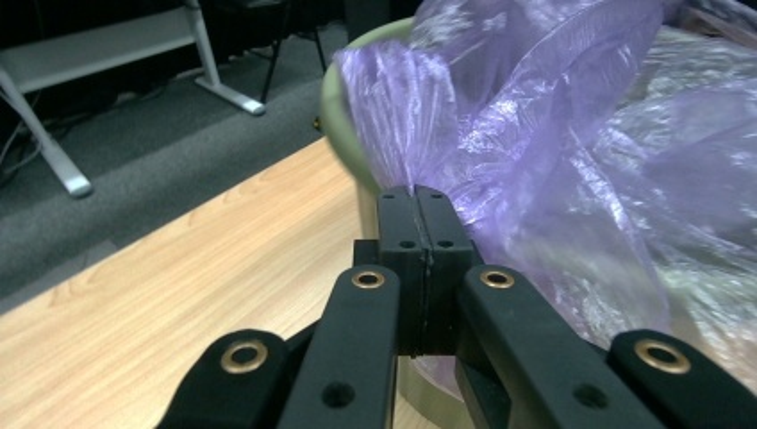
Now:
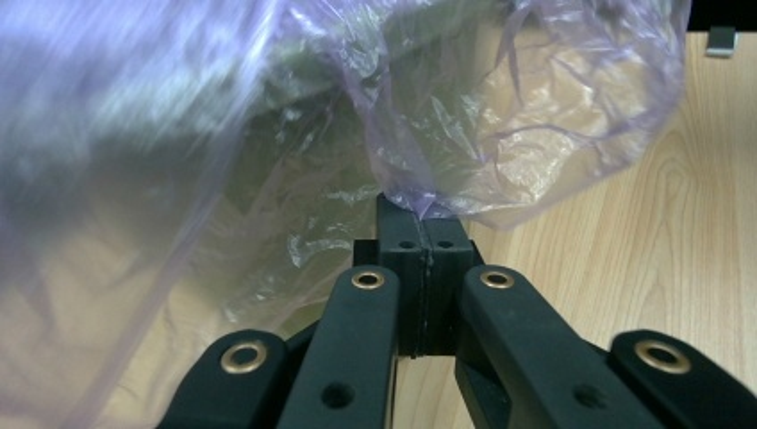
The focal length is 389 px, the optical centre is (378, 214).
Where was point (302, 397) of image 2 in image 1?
on the gripper
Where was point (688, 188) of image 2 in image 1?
out of view
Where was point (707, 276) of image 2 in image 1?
out of view
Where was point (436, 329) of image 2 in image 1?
on the gripper
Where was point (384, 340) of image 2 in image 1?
on the gripper
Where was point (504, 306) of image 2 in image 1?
on the gripper
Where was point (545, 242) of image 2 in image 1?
hidden
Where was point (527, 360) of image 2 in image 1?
on the gripper
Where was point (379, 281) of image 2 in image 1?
on the gripper
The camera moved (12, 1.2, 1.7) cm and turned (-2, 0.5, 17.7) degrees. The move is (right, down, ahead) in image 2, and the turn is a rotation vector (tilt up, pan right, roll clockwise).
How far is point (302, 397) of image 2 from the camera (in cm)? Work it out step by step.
Same point in image 1: it moves with the camera, so can't triangulate
Depth by eye ≈ 4.9 cm
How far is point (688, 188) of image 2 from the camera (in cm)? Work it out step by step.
Same point in image 1: out of view, so can't triangulate
Depth by eye ≈ 27.6 cm
